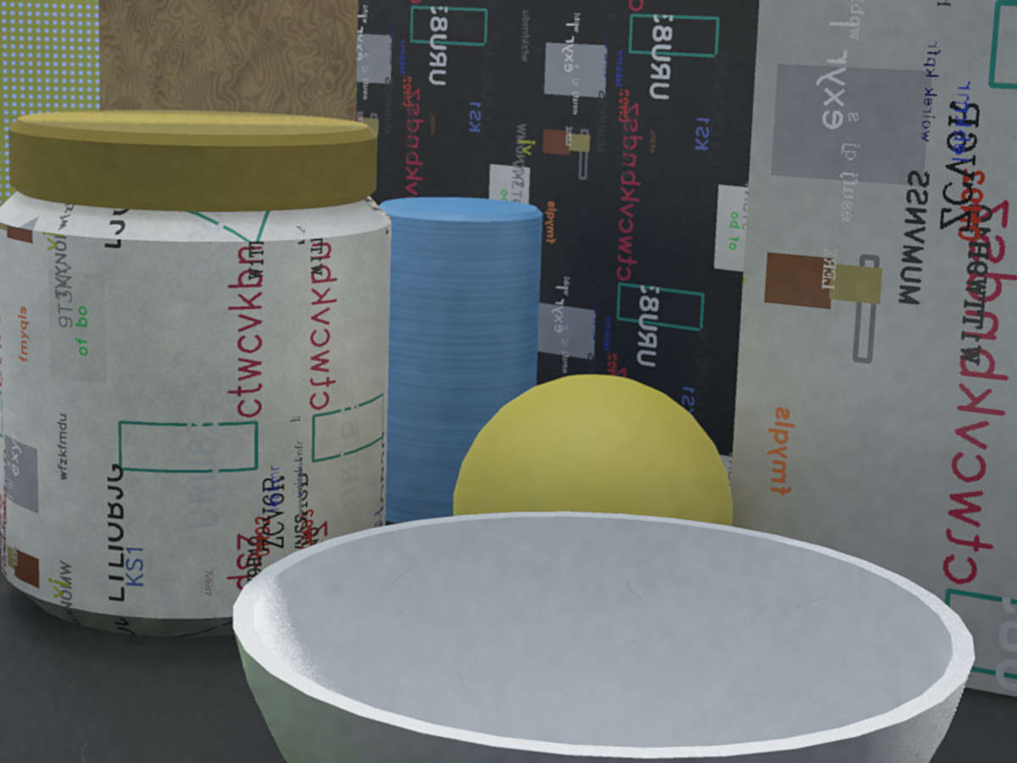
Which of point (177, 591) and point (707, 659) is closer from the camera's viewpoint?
point (707, 659)

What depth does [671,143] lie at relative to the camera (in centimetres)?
47.3

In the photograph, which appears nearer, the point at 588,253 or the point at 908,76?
the point at 908,76

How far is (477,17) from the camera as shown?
50.0 centimetres

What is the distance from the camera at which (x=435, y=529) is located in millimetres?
318

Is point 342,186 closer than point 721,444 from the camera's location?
Yes

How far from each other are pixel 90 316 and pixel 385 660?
9.9 cm

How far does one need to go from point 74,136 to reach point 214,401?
0.190 ft

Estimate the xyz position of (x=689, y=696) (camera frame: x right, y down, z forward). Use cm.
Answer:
(3.1, 5.4, 31.4)

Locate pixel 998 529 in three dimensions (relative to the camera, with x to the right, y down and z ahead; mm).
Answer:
(93, 28, 351)

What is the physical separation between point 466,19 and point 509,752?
313mm

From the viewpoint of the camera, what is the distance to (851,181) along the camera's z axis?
0.352 meters

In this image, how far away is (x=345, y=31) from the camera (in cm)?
92.4

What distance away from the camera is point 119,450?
1.184ft

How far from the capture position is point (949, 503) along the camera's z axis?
35.4 centimetres

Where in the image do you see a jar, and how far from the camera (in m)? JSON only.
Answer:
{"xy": [186, 357], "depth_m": 0.357}

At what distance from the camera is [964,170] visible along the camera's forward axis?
342mm

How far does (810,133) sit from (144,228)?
129mm
